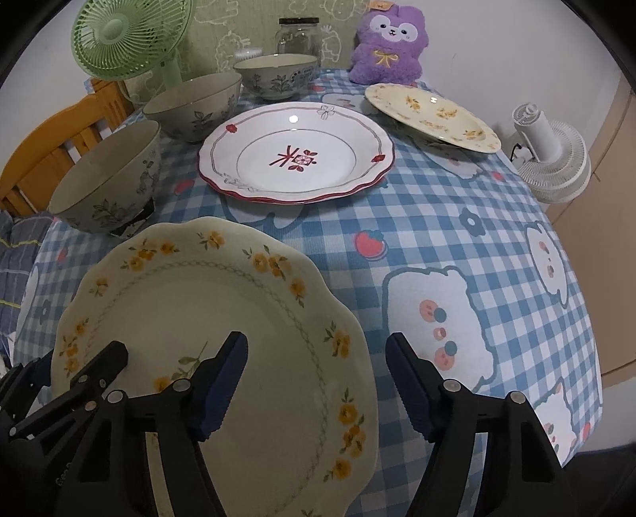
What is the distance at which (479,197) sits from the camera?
0.212m

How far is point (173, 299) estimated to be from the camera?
13.9 centimetres

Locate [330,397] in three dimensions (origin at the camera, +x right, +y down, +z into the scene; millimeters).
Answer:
(7, 60, 108)

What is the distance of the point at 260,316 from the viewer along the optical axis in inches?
5.27

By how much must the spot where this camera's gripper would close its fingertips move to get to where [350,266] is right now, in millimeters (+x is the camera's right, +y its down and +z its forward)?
(22, -41, 38)

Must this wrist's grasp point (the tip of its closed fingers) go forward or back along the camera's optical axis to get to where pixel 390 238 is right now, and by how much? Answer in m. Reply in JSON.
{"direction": "forward", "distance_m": 0.051}

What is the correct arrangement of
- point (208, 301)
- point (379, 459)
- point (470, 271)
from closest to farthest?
point (379, 459)
point (208, 301)
point (470, 271)

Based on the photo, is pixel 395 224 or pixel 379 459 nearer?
pixel 379 459

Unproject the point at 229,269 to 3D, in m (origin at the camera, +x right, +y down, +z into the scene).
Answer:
(-0.053, -0.002, 0.143)

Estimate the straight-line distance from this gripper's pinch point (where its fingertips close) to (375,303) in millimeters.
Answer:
48

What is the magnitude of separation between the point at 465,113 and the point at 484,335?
13.95 inches

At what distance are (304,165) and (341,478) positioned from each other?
23.3cm

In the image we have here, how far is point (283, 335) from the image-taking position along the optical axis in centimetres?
12.8

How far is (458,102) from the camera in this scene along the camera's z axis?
0.458m

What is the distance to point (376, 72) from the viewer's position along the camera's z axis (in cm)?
32.9

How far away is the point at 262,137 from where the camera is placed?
234mm

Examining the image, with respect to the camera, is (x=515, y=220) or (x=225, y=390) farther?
(x=515, y=220)

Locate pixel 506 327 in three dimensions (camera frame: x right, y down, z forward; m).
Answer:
(0.149, 0.043, 0.146)

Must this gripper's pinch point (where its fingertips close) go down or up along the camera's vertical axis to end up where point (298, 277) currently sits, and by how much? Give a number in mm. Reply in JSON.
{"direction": "up", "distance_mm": 34}

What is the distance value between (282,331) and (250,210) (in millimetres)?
108

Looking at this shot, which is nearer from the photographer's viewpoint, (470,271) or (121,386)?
(121,386)

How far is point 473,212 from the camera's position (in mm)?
200

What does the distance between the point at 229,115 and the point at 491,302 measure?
0.324m

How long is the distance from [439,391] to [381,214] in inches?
5.96

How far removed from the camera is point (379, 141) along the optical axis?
19.9 cm

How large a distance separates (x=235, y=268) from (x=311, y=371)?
0.244ft

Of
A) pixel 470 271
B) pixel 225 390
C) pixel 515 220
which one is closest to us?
pixel 225 390
